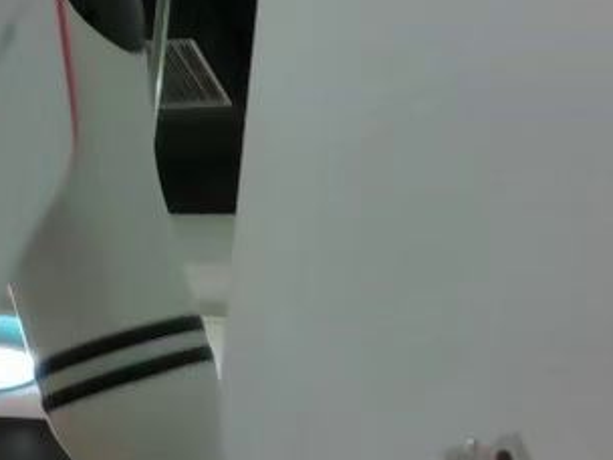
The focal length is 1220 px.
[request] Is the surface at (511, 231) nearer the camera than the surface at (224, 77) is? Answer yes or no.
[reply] Yes
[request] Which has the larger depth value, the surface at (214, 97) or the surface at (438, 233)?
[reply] The surface at (214, 97)
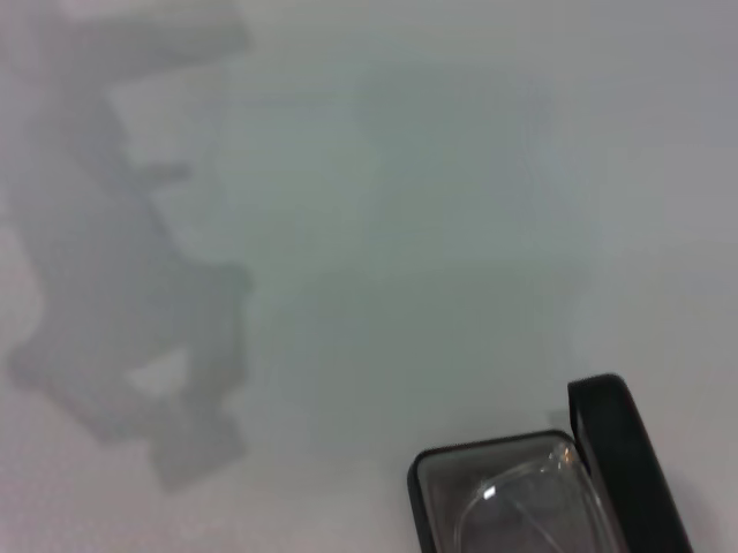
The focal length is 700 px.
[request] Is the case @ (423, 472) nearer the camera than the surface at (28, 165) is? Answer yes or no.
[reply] Yes
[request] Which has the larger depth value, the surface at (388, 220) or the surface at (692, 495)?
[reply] The surface at (388, 220)
